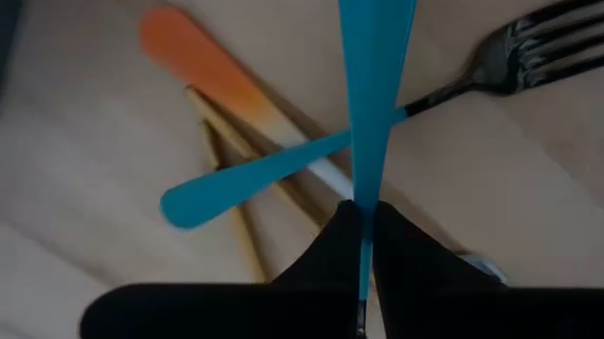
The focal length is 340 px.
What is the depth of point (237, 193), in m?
0.123
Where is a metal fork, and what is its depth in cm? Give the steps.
Location: (507, 71)
Edges: (530, 12), (552, 82)
Size in pixels = √((552 - 530)² + (82 - 12)²) = 73 px
Physical size ≈ 2.2 cm
Distance = focal length × physical size / size in pixels = 340 × 2.2 / 73 = 10.2 cm
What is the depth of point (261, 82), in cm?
11.6
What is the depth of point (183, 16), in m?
0.109
